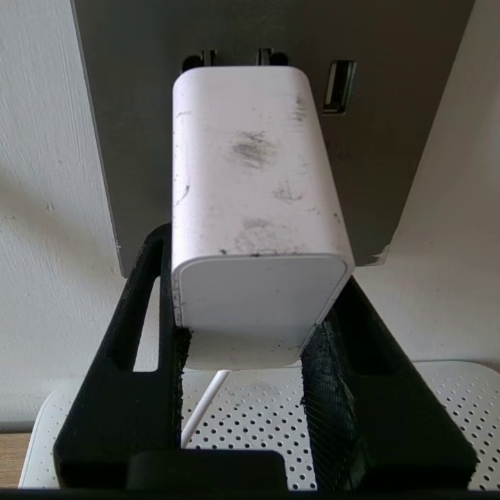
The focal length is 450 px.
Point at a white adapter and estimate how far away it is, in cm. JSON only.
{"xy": [262, 259], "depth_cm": 7.4}
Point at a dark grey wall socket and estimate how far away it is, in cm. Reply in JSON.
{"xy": [373, 49], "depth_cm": 10.2}
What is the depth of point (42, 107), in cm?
11.9
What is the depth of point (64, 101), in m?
0.118
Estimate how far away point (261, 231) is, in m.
0.075
